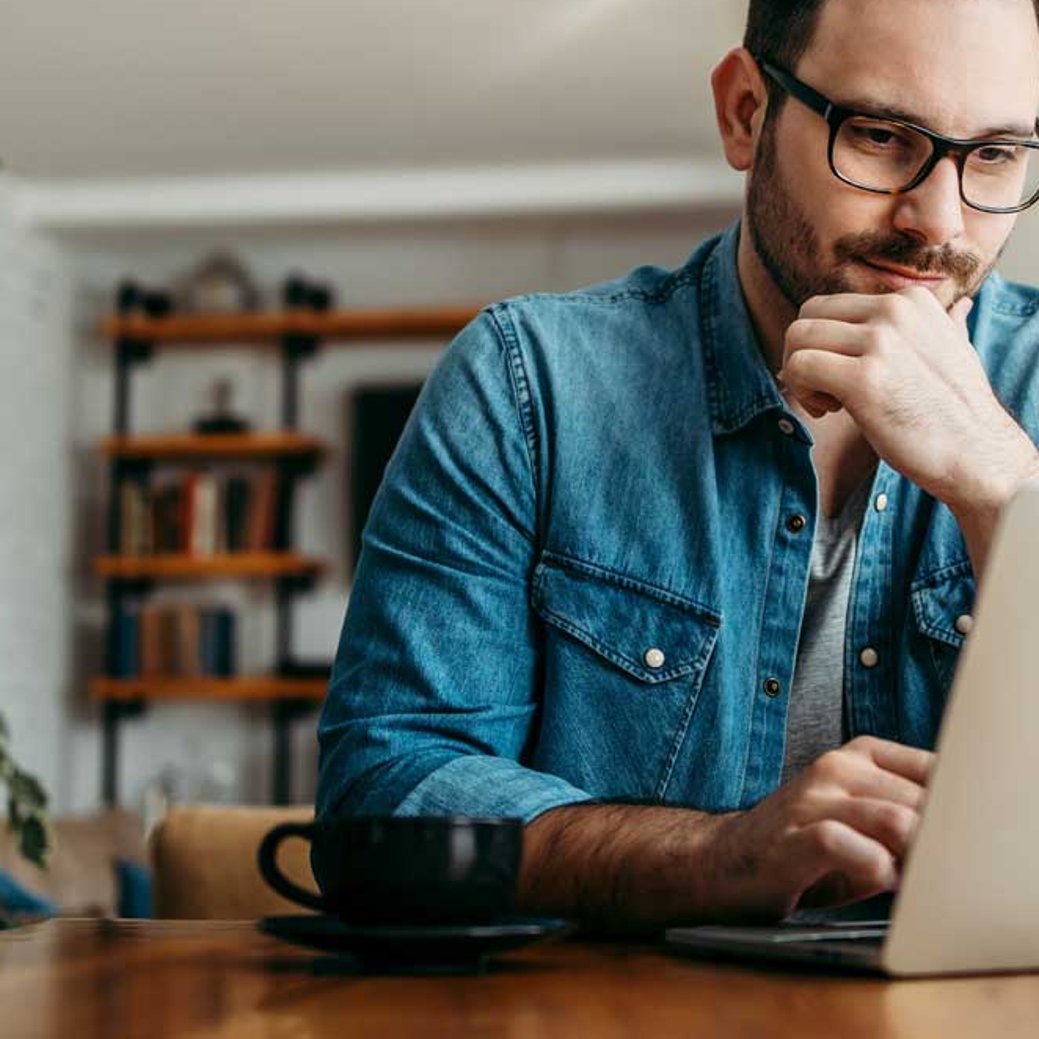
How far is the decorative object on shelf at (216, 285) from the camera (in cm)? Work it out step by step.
Edges: (170, 290), (262, 290)
Physical span ~ 31.9 cm
Span in pixels = 262 - 170 = 92 px
Focal length ~ 1890 px
Distance from the camera = focal length * physical span / span in pixels = 1890 * 31.9 / 92 = 655.3 cm
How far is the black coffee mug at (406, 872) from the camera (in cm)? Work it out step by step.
Edges: (258, 871), (518, 871)
Physical span ~ 10.6 cm
Span in pixels = 518 - 258 = 260 px
Distance from the camera = focal length * physical span / span in pixels = 1890 * 10.6 / 260 = 77.1 cm
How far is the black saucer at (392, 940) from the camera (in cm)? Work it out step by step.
Edges: (258, 925), (561, 933)
Physical span ~ 12.3 cm
Span in pixels = sqrt((561 - 258)**2 + (933 - 925)**2) = 303 px
Distance from the camera = focal length * physical span / span in pixels = 1890 * 12.3 / 303 = 76.7 cm
